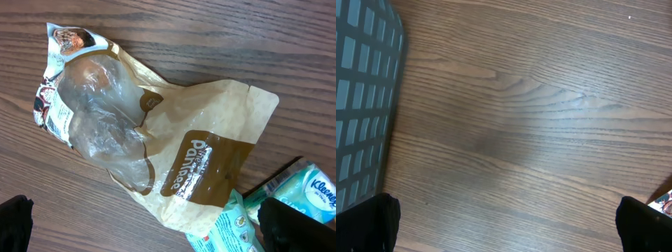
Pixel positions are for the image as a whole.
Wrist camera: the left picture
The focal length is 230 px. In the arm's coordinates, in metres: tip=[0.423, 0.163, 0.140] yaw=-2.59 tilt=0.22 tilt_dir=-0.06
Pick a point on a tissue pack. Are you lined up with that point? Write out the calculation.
Tissue pack: pixel (311, 192)
Spot straight below the gripper: (172, 136)
Offset right in the picture ≈ 0.121 m
Offset up in the picture ≈ -0.052 m
Picture right, in the arm's axes = (cos(yaw), sin(yaw)) = (cos(-2.59), sin(-2.59)) = (-0.852, -0.524)
Picture up, in the arm's axes = (-sin(yaw), cos(yaw)) = (0.524, -0.852)
Move = offset right × picture right + offset up × picture up = 0.121 × (-0.852, -0.524) + (-0.052) × (0.524, -0.852) = (-0.130, -0.019) m
Target = tip + move = (0.423, 0.163) + (-0.130, -0.019) = (0.293, 0.144) m
Length of the move = √((-0.130)² + (-0.019)²) = 0.131 m
Lined up (within 0.02 m)? 0.131 ≥ 0.02, so no
